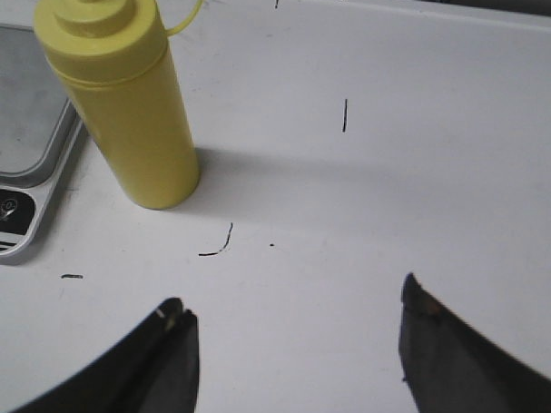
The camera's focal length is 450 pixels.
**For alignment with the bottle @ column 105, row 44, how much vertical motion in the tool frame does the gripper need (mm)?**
up 67 mm

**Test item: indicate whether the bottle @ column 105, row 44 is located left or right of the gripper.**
left

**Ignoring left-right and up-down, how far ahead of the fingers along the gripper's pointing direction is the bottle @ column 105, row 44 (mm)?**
133 mm

